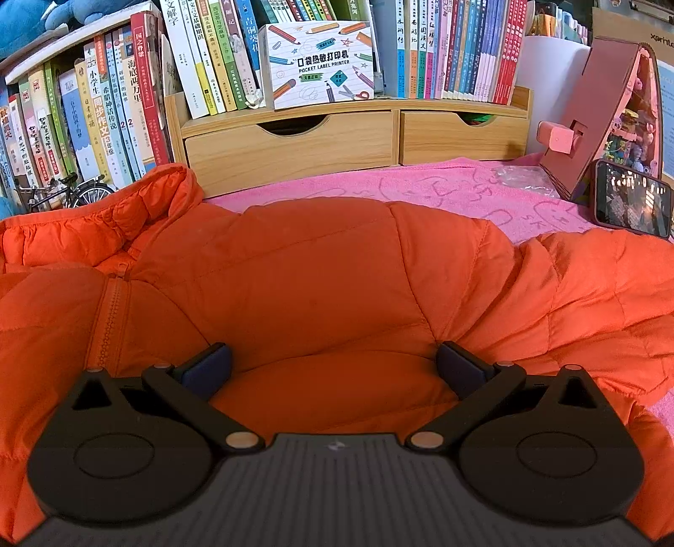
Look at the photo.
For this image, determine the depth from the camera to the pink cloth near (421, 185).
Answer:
32.2 cm
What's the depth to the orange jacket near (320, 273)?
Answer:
15.1 cm
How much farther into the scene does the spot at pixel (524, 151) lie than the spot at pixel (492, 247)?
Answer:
22.9 cm
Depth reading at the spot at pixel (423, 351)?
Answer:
13.8 cm
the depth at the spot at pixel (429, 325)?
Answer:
14.6 cm
